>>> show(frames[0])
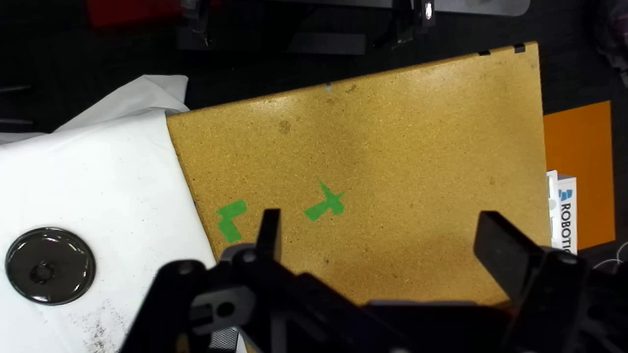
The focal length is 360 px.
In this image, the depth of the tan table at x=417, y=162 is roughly 0.614 metres.
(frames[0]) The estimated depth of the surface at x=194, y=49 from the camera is 1.260 metres.
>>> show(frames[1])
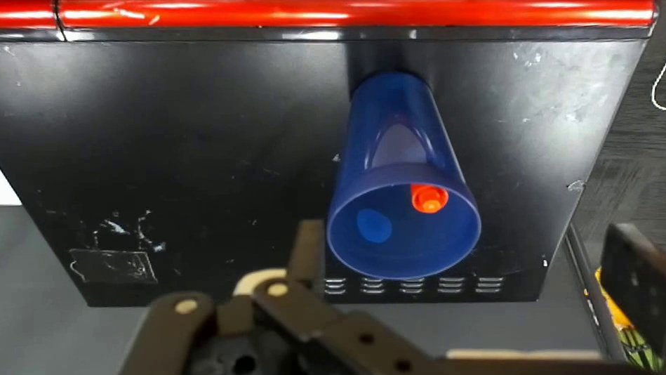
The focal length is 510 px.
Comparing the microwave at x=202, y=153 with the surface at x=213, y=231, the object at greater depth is the surface at x=213, y=231.
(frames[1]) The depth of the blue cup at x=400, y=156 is 0.271 metres.
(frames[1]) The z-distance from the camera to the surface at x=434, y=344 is 0.647 metres.
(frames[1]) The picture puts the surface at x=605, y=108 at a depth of 0.358 metres.
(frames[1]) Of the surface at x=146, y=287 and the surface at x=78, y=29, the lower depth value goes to the surface at x=78, y=29.
